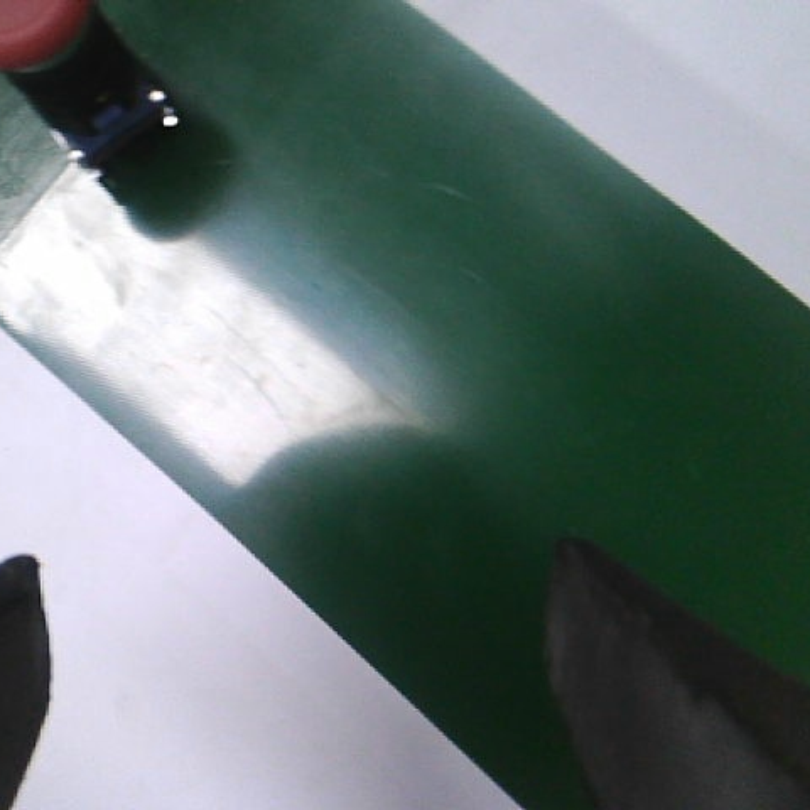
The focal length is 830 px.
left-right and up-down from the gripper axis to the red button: 5.9 centimeters to the left, 7.7 centimeters up
